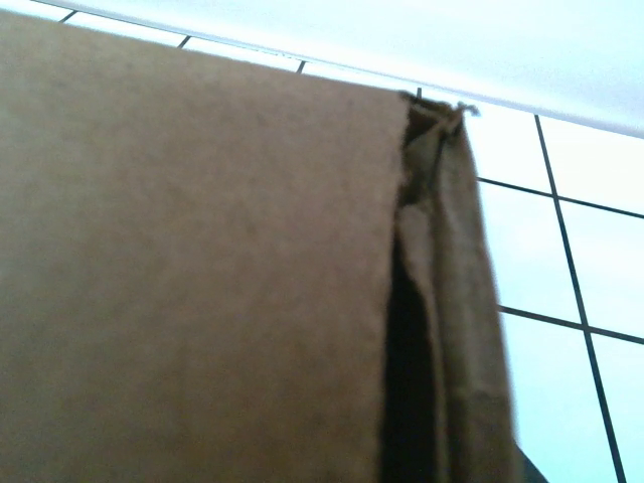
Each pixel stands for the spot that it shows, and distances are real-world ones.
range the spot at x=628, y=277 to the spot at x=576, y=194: 6.7 cm
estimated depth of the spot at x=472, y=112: 32.0 cm
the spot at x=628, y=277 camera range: 23.6 cm
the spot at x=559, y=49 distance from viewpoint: 32.3 cm
